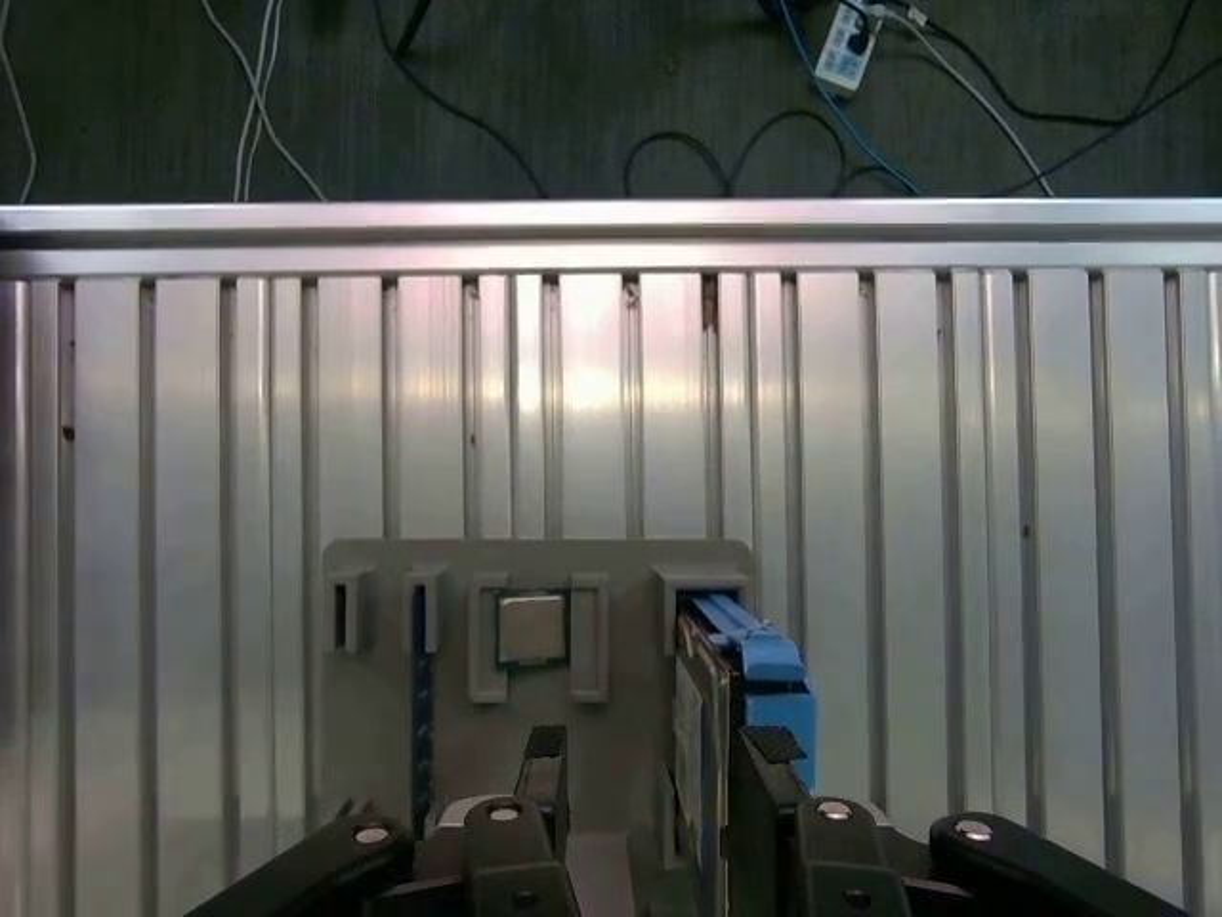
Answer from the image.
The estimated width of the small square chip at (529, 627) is 0.032 metres.
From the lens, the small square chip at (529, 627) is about 0.356 metres away.
